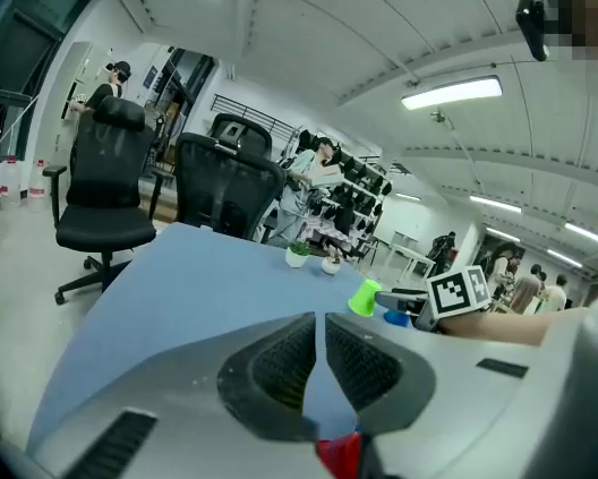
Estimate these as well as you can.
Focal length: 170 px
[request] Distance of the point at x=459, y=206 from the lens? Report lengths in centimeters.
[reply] 358.7cm
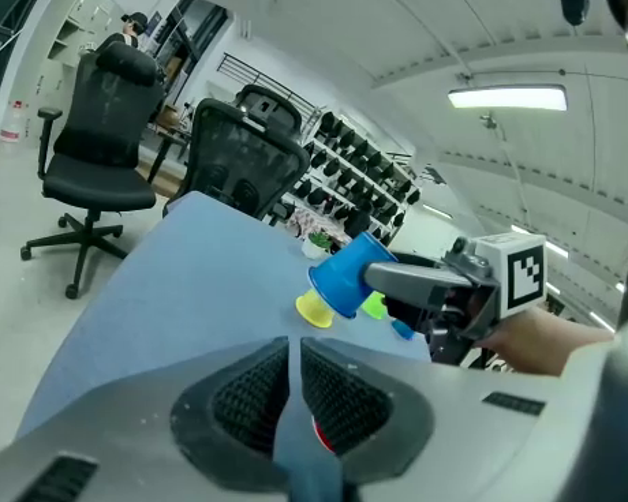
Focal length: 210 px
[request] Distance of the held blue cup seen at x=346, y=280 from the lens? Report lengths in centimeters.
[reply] 19.5cm
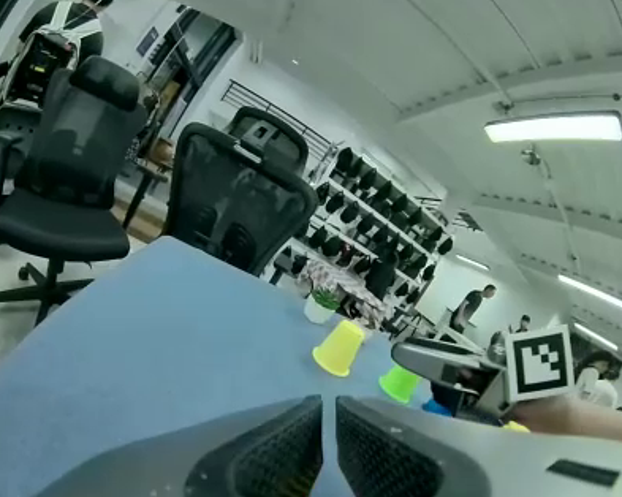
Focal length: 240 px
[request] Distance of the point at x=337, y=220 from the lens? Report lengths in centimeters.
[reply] 260.9cm
